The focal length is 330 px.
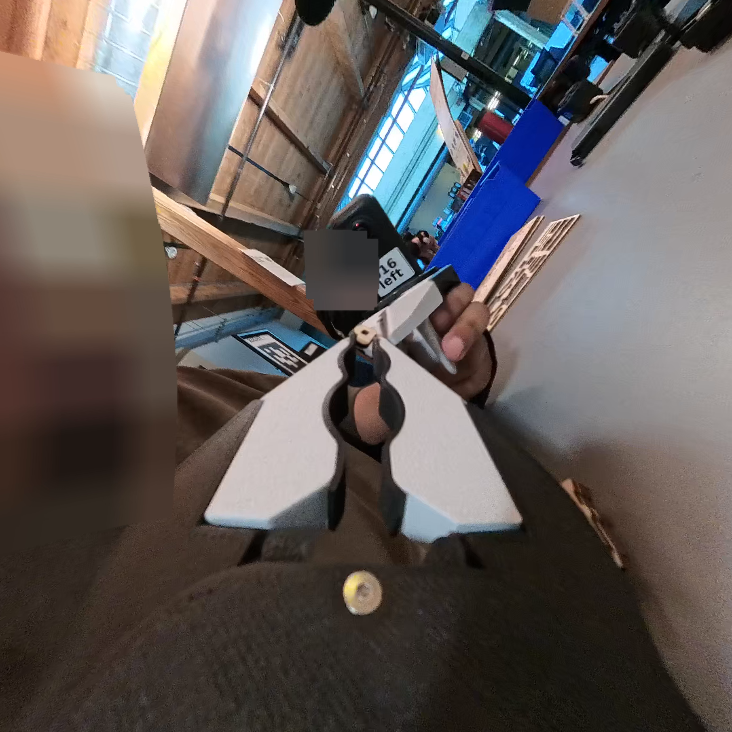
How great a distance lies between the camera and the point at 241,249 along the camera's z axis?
2184 mm

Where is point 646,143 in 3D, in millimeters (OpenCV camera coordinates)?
(271, -214, 319)

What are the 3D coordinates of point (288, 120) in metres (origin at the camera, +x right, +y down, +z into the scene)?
(-0.978, -3.034, 4.065)

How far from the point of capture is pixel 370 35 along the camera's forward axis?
470.3 cm

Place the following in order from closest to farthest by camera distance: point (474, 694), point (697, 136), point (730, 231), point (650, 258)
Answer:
point (474, 694), point (730, 231), point (650, 258), point (697, 136)

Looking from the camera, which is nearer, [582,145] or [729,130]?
[729,130]

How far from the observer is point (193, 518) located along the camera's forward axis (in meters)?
0.06

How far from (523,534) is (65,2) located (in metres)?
3.27

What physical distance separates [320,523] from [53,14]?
126.75 inches

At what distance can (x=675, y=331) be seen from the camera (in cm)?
15.9

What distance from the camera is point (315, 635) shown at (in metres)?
0.04

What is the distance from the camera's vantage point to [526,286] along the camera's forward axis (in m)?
0.39

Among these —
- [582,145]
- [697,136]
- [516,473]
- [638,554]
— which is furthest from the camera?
[582,145]

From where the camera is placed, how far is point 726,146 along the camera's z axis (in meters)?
0.20

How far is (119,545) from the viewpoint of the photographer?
0.23 meters

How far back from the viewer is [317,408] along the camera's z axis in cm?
9.2

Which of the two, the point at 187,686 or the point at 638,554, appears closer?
the point at 187,686

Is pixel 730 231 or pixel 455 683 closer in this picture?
pixel 455 683

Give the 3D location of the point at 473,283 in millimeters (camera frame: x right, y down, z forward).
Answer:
(214, -163, 654)

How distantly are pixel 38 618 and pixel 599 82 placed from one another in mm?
1183

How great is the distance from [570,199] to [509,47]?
6.51 metres

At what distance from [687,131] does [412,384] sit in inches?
13.54

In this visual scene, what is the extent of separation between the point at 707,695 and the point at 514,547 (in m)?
0.08
